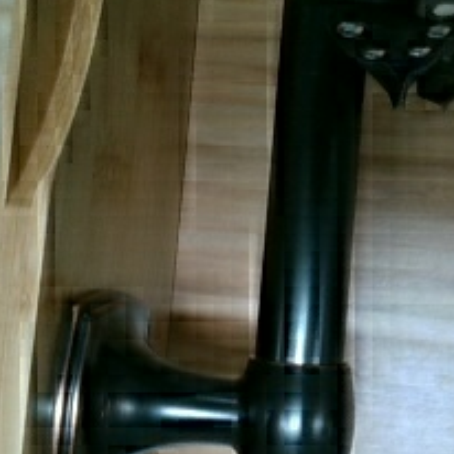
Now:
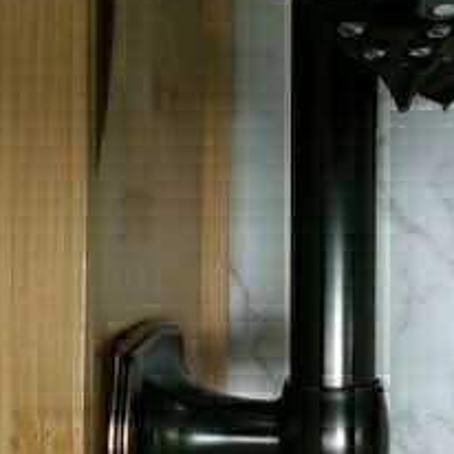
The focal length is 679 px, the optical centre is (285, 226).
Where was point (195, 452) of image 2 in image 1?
moved
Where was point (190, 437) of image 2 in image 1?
moved
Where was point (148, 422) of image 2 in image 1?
moved
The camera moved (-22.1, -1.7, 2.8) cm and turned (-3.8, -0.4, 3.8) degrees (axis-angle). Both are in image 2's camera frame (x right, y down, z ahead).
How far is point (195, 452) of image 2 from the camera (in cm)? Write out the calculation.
Match in image 1: it moved, so can't triangulate
Depth by eye: about 14.1 cm
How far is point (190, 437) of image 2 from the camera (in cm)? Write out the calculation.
Match in image 1: it moved, so can't triangulate
Depth by eye: about 14.1 cm
